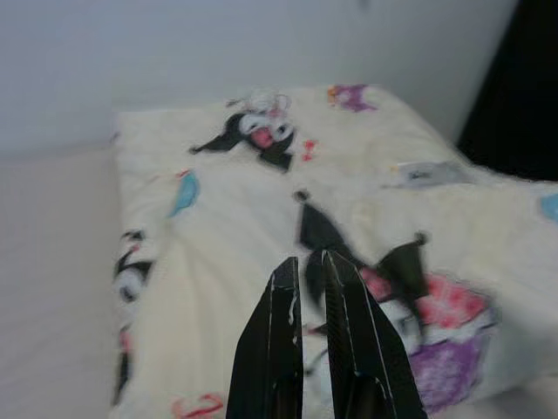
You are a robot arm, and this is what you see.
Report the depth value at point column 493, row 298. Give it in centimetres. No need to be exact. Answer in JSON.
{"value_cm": 39}
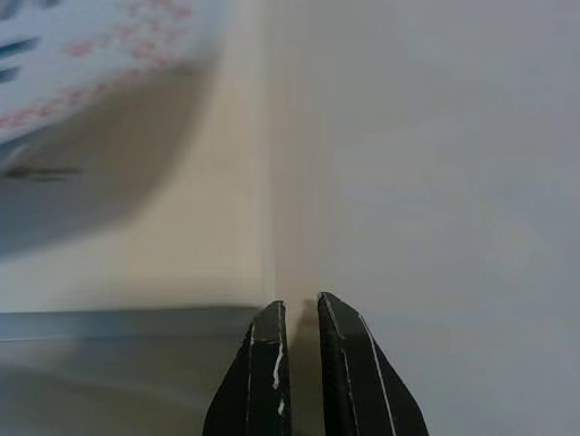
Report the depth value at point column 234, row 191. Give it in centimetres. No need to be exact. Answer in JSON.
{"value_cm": 12}
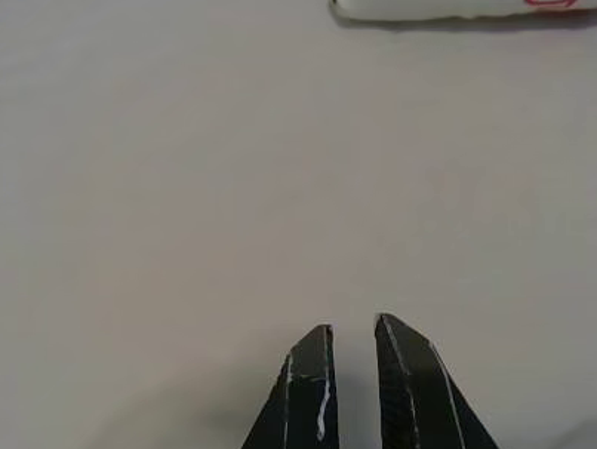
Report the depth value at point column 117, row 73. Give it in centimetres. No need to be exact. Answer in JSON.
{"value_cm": 33}
